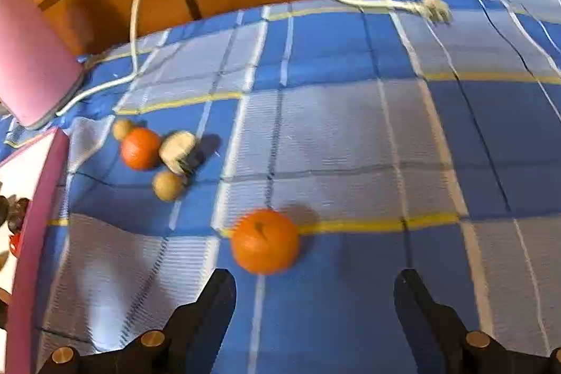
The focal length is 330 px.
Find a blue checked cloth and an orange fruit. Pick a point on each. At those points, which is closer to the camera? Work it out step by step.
Blue checked cloth: at (513, 153), depth ≈ 22.4 cm
Orange fruit: at (263, 242), depth ≈ 17.8 cm
Depths: 17.8 < 22.4
Closer to the camera: orange fruit
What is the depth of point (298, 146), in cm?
26.0
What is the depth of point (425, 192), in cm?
21.6
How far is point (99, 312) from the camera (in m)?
0.177
